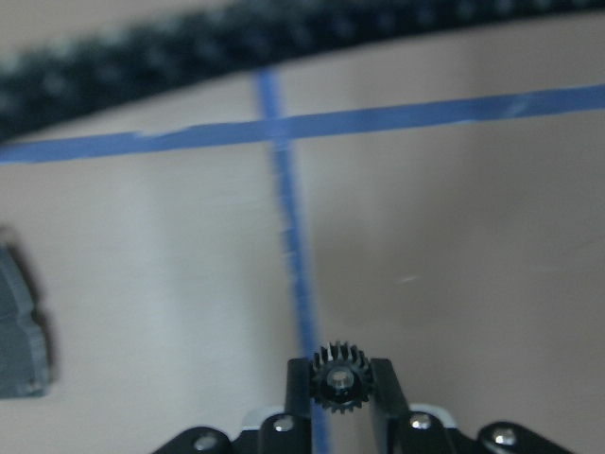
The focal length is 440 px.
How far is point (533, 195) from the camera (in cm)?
18.5
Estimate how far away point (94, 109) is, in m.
0.188
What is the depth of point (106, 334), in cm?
21.3
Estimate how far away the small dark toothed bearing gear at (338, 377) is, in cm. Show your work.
Actual size ≈ 1.9 cm
Edges: (312, 377), (371, 377)
Apparent size = 371 − 312 = 59 px
Depth = focal length × actual size / apparent size = 440 × 1.9 / 59 = 14.2 cm
